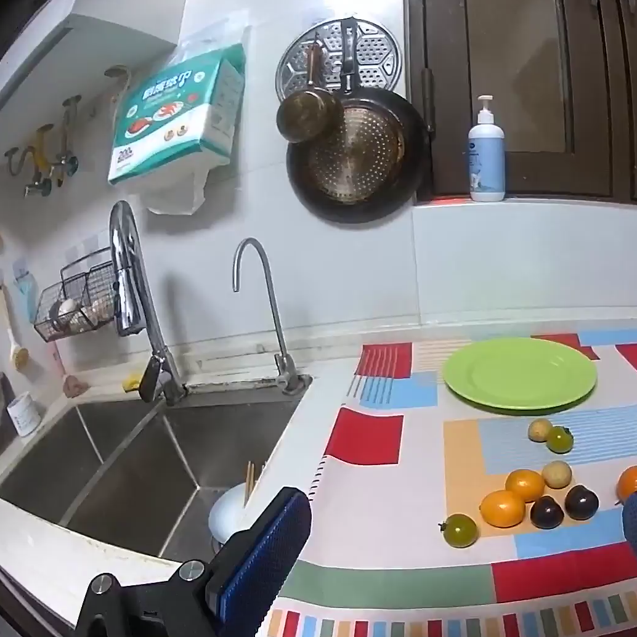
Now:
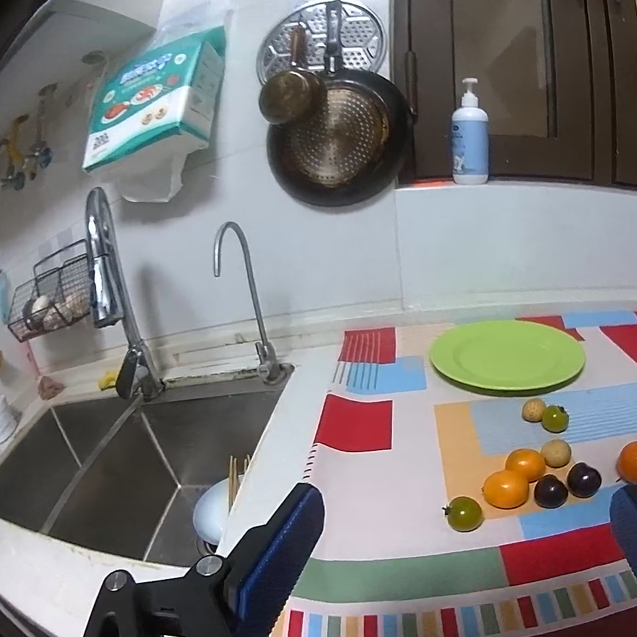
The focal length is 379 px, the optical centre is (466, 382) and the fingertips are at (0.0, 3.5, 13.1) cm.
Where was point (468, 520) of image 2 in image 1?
[463, 537]
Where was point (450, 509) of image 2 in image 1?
[446, 526]
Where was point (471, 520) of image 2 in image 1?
[466, 537]
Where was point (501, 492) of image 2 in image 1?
[497, 511]
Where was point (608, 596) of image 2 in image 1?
[593, 619]
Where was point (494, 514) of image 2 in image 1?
[490, 532]
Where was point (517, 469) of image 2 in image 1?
[515, 490]
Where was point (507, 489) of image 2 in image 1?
[504, 509]
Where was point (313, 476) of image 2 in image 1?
[319, 487]
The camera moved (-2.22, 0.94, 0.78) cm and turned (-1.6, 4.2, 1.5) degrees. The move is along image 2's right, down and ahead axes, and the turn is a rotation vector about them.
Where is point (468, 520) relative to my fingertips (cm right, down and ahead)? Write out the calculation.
In image 1: (463, 537)
Lens distortion: small
With the camera's turn undone = (463, 537) rotated by (1.6, -4.2, -1.5) degrees = (439, 526)
Disparity in x = 439 - 468 = -29 px
Pixels from centre = 439 - 466 = -27 px
Depth = (focal length × move right - pixels from centre × move ahead) / disparity = (379 × (-2.22) - (-27) × 0.78) / (-29) = (-841.38 - (-21.06)) / (-29) = -820.32 / (-29) = 28.3 cm
Right of the camera ≈ 0.1 cm
Down from the camera ≈ 10.8 cm
From the fingertips = (right, down, depth) - fingertips = (0.1, 10.8, 28.3) - (0.0, 3.5, 13.1) = (0.1, 7.3, 15.2) cm
Between the fingers? no
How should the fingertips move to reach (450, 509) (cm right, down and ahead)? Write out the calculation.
In image 1: (446, 526)
Lens distortion: small
With the camera's turn undone = (446, 526) rotated by (1.6, -4.2, -1.5) degrees = (422, 516)
Disparity in x = 422 - 450 = -28 px
Pixels from centre = 422 - 466 = -44 px
Depth = (focal length × move right - pixels from centre × move ahead) / disparity = (379 × (-2.22) - (-44) × 0.78) / (-28) = (-841.38 - (-34.32)) / (-28) = -807.06 / (-28) = 28.8 cm
Right of the camera ≈ -1.3 cm
Down from the camera ≈ 10.0 cm
From the fingertips = (right, down, depth) - fingertips = (-1.3, 10.0, 28.8) - (0.0, 3.5, 13.1) = (-1.3, 6.5, 15.7) cm
Between the fingers? no
